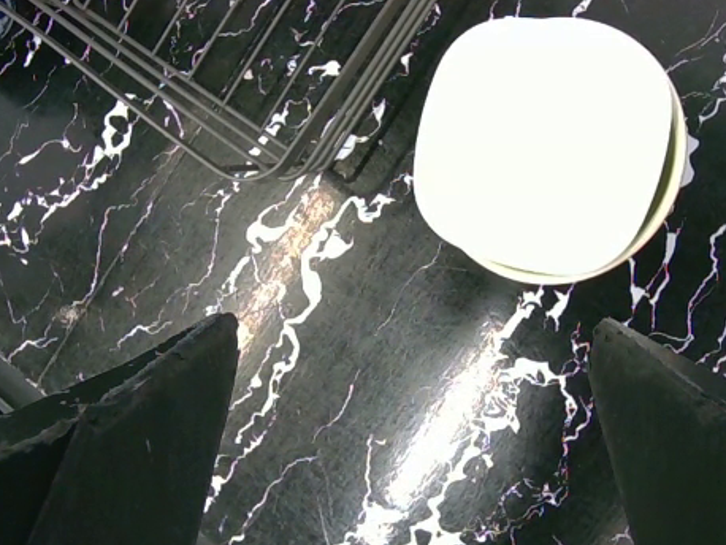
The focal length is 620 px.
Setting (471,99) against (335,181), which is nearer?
(471,99)

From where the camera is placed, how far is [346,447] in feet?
1.24

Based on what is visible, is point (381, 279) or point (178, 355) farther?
point (381, 279)

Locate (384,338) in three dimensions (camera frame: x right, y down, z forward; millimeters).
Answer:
(13, 39, 370)

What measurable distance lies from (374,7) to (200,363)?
30.5 centimetres

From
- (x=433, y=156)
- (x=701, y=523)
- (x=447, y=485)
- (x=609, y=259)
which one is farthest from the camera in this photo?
(x=447, y=485)

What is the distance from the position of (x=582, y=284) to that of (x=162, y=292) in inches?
10.35

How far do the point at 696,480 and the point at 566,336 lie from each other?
0.26 metres

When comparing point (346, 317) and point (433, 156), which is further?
point (346, 317)

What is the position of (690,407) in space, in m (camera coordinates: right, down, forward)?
(0.050, 0.021, 0.091)

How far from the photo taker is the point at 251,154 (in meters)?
0.38

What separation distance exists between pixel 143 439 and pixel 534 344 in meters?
0.27

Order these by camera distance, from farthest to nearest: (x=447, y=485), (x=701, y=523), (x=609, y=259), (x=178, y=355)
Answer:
(x=447, y=485)
(x=609, y=259)
(x=178, y=355)
(x=701, y=523)

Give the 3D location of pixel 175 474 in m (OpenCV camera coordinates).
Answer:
(-0.034, 0.037, 0.117)

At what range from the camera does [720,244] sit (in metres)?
0.32

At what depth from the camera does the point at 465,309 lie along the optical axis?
0.36 m

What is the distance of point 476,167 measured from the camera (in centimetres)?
26.4

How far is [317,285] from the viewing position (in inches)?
15.06

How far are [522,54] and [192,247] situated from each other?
0.25 meters

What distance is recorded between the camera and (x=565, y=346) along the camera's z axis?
0.34 metres

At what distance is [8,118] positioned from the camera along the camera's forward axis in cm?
45.1

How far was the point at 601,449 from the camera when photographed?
0.33 metres

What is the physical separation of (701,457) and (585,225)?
0.17 m
